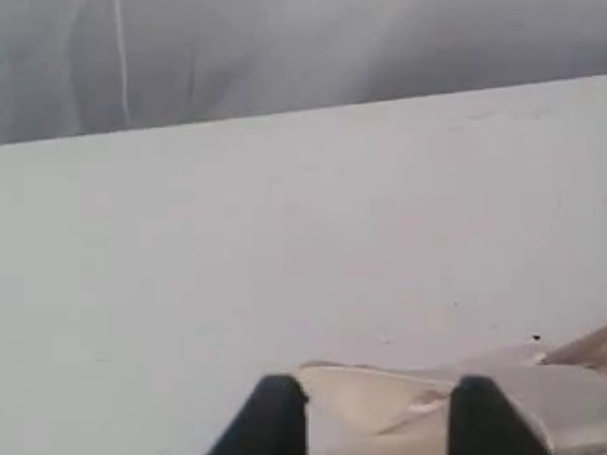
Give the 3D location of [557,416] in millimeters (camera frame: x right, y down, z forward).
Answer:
(120, 89, 412)

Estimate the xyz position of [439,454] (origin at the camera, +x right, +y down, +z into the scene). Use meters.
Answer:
(0.061, 0.101, 0.395)

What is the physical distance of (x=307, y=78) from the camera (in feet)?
2.188

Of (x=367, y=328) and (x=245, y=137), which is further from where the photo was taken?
(x=245, y=137)

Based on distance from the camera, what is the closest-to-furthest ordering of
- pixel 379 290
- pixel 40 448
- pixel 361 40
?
pixel 40 448 < pixel 379 290 < pixel 361 40

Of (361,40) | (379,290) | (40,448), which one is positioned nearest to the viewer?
(40,448)

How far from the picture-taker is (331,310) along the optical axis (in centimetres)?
49.0

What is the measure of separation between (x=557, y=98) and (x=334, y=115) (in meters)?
0.188

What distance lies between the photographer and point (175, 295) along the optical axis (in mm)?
487

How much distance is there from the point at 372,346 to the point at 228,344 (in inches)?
2.99

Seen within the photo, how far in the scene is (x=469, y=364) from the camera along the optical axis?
0.468 m

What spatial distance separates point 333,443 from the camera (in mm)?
415

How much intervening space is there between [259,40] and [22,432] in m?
0.326

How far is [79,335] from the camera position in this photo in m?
0.461

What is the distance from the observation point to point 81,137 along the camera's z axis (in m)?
0.587

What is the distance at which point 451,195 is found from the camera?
57.9cm

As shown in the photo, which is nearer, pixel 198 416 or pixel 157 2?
pixel 198 416

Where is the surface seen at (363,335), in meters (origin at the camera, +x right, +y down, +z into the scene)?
(0.033, 0.058, 0.477)

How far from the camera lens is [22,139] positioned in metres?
0.624

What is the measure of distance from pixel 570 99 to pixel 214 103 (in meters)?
0.279

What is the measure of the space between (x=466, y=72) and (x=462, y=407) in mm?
639

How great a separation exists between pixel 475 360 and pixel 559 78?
14.93 inches

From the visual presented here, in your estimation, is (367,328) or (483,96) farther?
(483,96)
